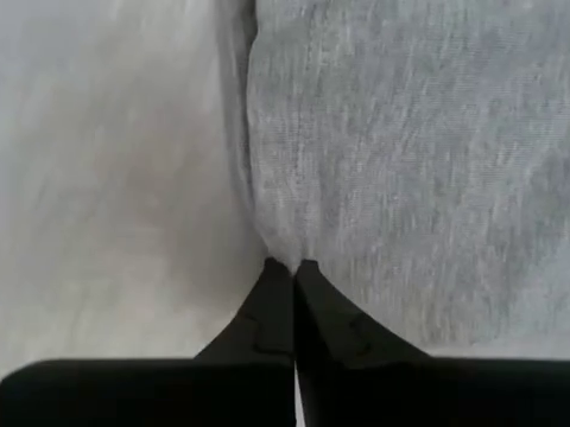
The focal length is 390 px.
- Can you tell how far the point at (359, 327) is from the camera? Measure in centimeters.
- ~6.8 centimeters
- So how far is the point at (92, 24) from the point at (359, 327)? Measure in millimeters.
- ~85 millimeters
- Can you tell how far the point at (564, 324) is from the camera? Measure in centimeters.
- ~15.1 centimeters
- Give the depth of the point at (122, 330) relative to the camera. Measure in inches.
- ~4.0 inches
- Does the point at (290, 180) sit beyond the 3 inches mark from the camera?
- yes
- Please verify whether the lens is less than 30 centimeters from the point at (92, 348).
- yes
